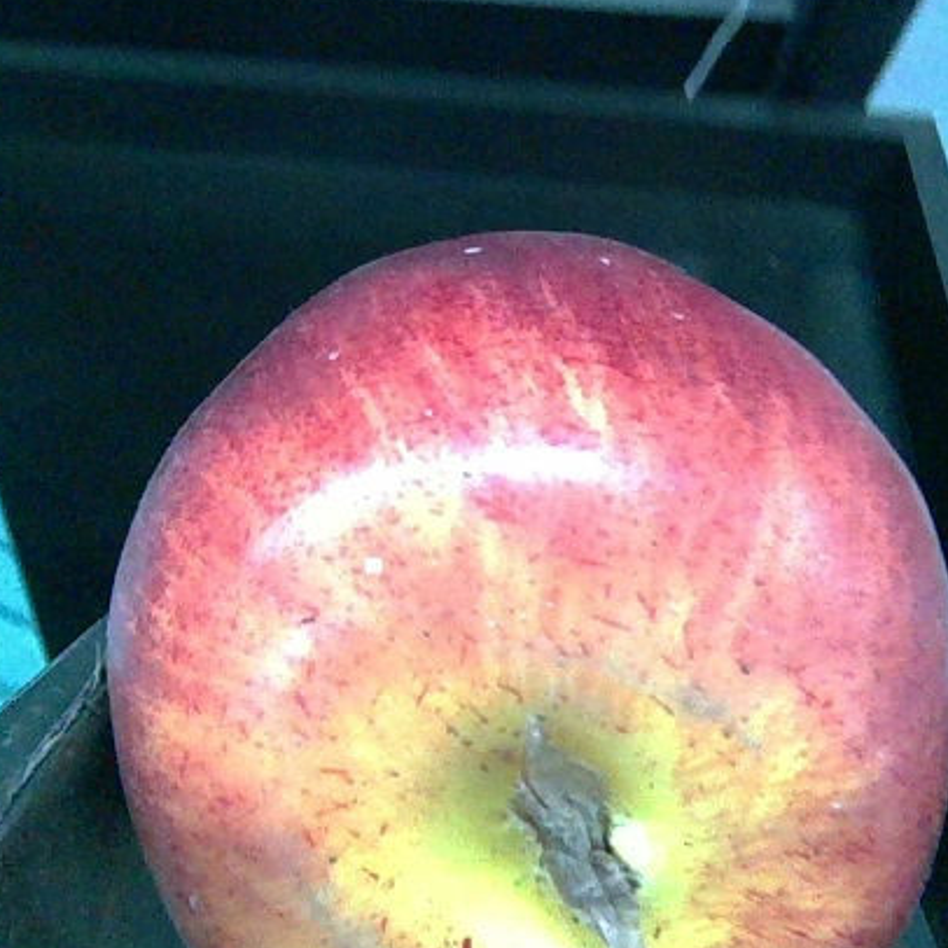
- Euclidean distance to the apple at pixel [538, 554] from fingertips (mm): 44
